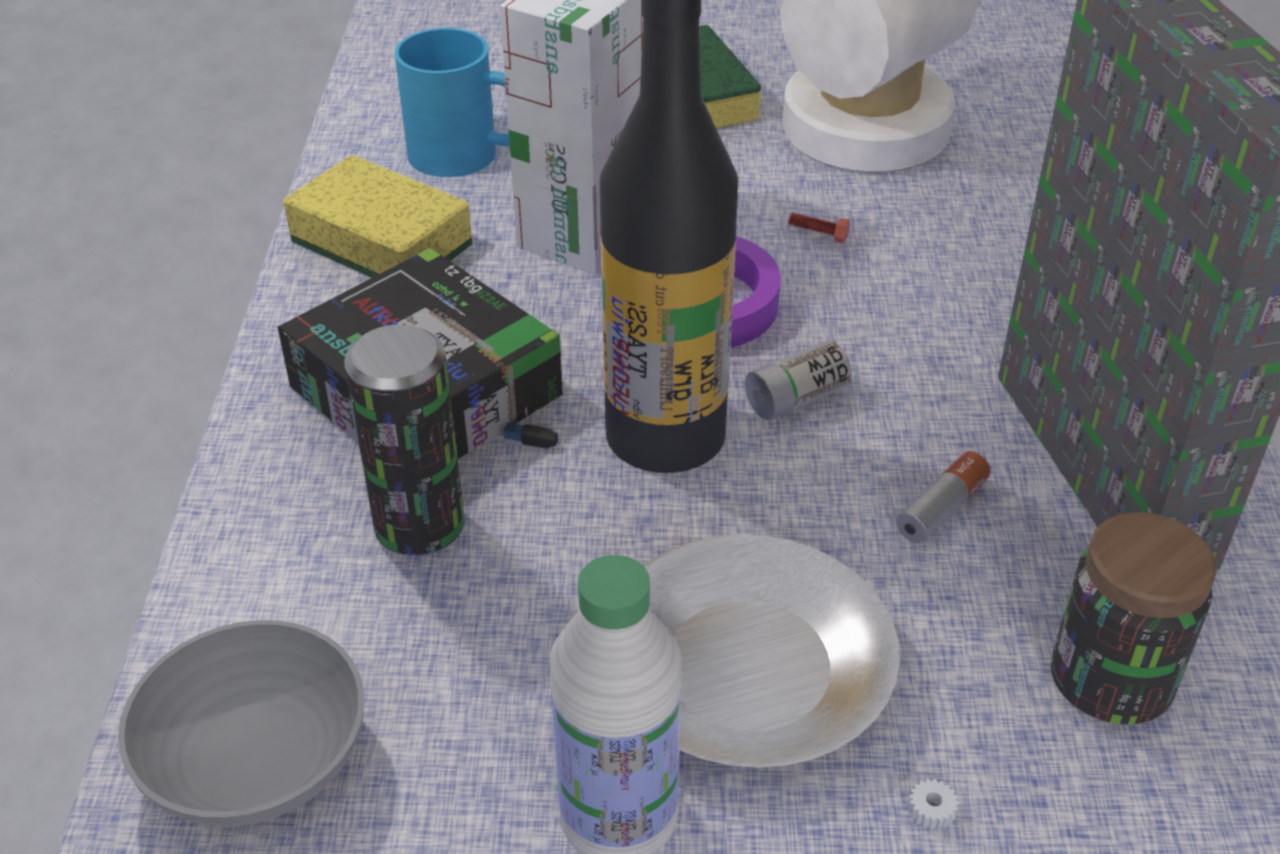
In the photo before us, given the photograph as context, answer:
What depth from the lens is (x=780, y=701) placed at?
775 mm

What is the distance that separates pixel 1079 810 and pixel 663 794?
0.692 feet

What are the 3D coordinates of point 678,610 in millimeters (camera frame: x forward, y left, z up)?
(817, -21, -101)

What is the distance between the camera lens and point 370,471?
2.679 ft

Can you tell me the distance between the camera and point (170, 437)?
186.8 cm

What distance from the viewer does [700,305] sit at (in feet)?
2.710

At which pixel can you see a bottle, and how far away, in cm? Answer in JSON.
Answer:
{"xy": [668, 258], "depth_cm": 79.9}

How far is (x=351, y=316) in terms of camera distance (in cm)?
93.9

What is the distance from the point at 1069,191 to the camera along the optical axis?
83.7 cm

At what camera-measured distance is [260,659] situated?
30.69 inches

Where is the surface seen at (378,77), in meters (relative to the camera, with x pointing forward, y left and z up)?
(1.267, 0.223, 0.298)

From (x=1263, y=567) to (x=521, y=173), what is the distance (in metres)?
0.541

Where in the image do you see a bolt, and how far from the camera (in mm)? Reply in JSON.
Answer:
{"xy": [822, 226], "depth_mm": 1084}

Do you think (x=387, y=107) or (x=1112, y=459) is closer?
(x=1112, y=459)

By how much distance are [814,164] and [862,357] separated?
9.34 inches

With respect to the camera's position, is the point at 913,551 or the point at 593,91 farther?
the point at 593,91

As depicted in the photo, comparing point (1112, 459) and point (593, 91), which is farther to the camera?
point (593, 91)

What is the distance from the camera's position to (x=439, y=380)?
782mm

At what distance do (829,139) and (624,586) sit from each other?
62.1cm
